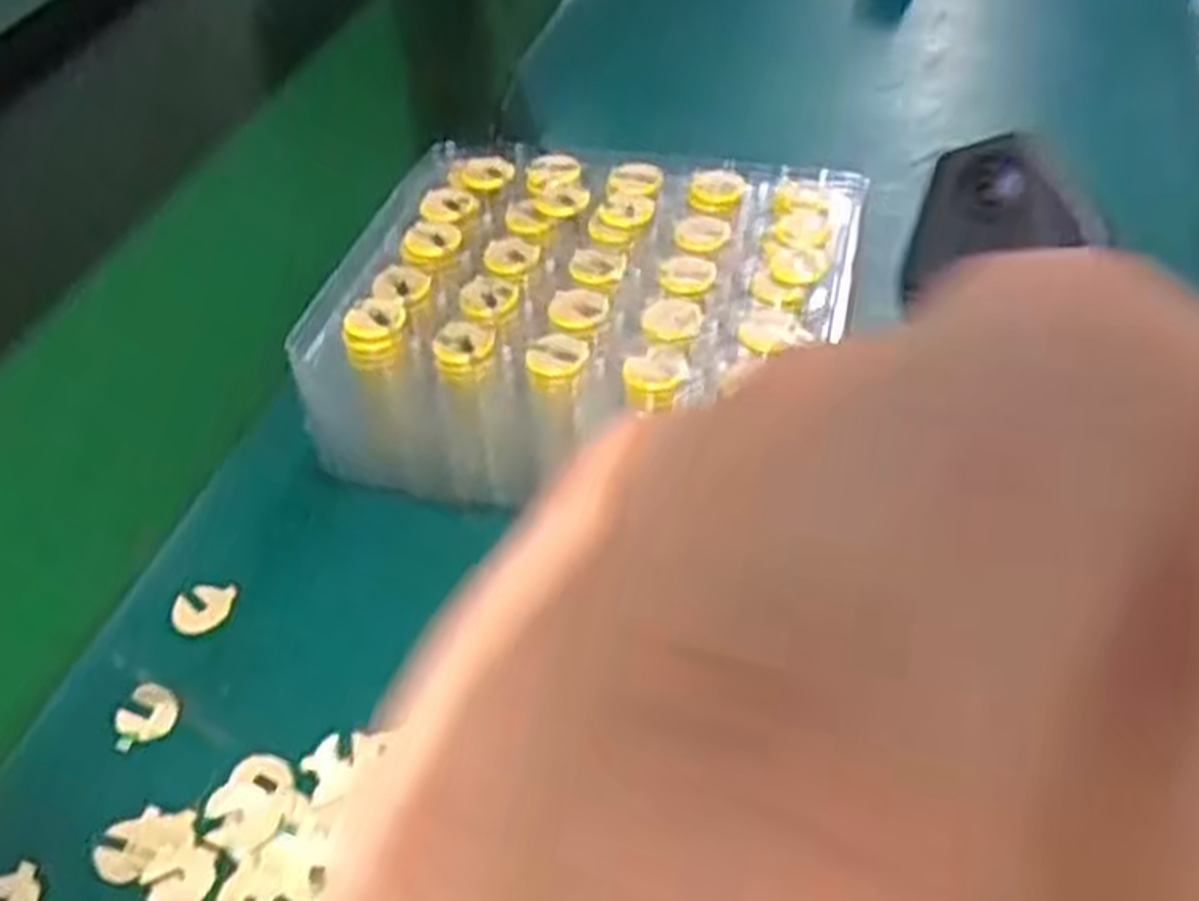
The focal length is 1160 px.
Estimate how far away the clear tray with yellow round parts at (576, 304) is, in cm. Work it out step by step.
Edge pixels: (314, 300), (842, 337)
True span ≈ 18.9 cm
Span in pixels = √((842 − 314)² + (337 − 300)²) = 529 px
Depth = focal length × true span / span in pixels = 1160 × 18.9 / 529 = 41.4 cm
